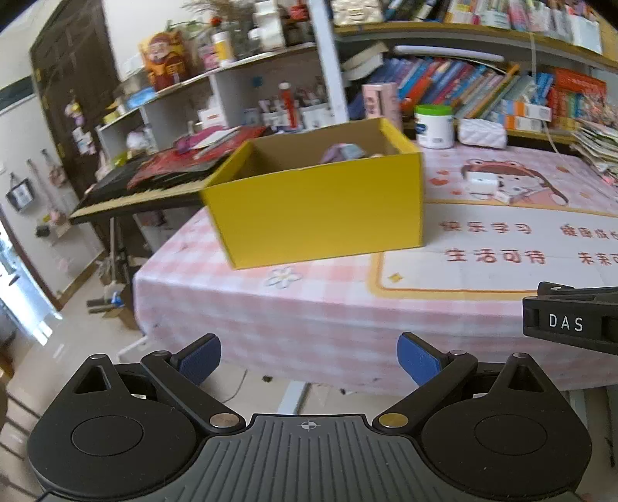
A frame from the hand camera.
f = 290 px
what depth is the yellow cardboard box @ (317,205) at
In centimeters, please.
Its depth is about 30.2 centimeters.
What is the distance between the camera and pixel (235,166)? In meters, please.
Roughly 0.389 meters.
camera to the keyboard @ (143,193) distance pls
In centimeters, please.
Its depth is about 76.3 centimeters.
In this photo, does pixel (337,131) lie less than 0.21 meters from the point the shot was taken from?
No
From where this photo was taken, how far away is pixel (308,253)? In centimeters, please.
Pixel (308,253) sits about 34.5 centimeters away.
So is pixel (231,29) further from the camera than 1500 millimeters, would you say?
No
